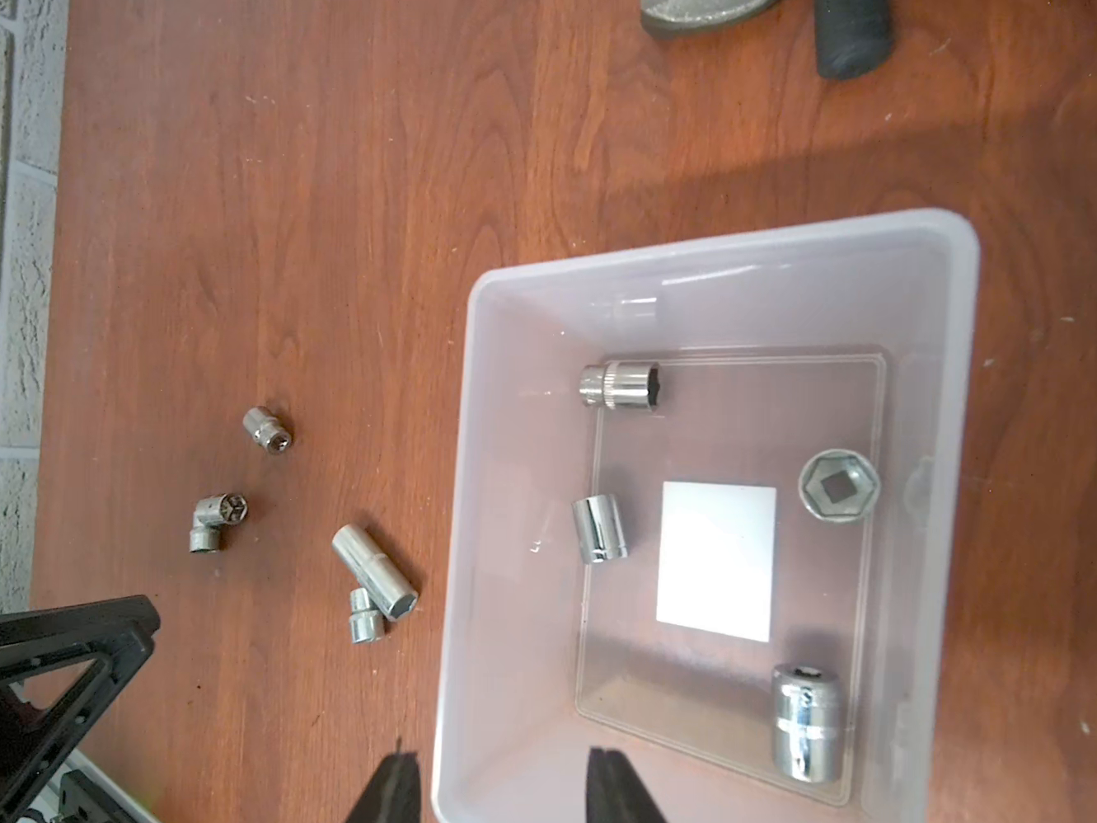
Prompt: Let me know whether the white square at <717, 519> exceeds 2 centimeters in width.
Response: yes

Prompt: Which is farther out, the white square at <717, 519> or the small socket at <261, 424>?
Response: Out of the white square at <717, 519> and the small socket at <261, 424>, the one further from the camera is the small socket.

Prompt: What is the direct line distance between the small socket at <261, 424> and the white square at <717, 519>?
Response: The 3D distance between the small socket at <261, 424> and the white square at <717, 519> comes to 25 centimeters.

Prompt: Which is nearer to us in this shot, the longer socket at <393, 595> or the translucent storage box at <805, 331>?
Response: Between the longer socket at <393, 595> and the translucent storage box at <805, 331>, the lens is nearest to the translucent storage box.

